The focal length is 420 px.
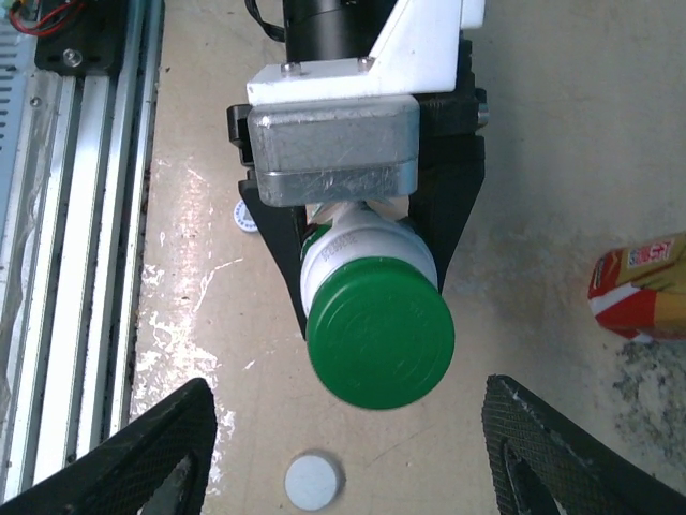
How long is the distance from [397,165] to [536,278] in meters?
0.275

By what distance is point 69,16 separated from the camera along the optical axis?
1.178ft

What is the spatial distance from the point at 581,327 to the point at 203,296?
11.73 inches

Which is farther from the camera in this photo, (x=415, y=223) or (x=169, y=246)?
(x=169, y=246)

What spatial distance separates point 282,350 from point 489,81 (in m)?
0.288

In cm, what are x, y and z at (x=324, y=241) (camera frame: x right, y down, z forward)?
(-0.7, -0.5, 15.1)

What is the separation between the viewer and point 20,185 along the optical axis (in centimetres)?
34.7

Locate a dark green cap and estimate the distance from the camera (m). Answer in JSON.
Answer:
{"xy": [381, 334], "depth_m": 0.108}

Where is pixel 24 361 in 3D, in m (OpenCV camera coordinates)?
(-0.247, 0.082, 0.322)

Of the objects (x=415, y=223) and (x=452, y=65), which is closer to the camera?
(x=452, y=65)

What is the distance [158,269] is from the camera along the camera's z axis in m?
0.335

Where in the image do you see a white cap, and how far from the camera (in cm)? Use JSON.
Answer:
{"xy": [313, 479], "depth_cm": 30.1}

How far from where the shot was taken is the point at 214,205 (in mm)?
344

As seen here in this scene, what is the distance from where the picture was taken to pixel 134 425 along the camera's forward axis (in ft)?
0.232

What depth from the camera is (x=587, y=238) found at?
340 mm

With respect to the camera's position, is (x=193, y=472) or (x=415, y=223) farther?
(x=415, y=223)

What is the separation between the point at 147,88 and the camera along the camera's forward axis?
1.206ft

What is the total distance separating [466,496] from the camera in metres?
0.304
